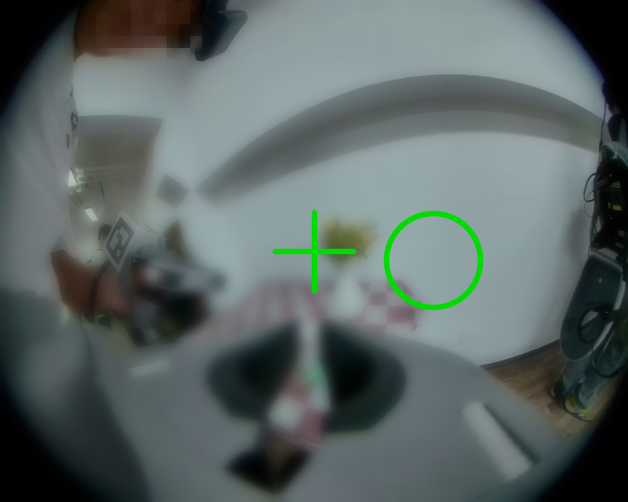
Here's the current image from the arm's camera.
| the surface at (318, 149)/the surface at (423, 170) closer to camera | the surface at (423, 170) |
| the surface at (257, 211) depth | 829 millimetres |
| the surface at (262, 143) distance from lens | 572 millimetres |
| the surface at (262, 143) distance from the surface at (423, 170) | 684 millimetres |
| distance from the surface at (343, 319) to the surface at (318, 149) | 693 millimetres |
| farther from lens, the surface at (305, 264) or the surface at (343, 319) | the surface at (305, 264) |
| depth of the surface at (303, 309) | 567 millimetres |
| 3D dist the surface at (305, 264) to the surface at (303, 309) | 271 millimetres |
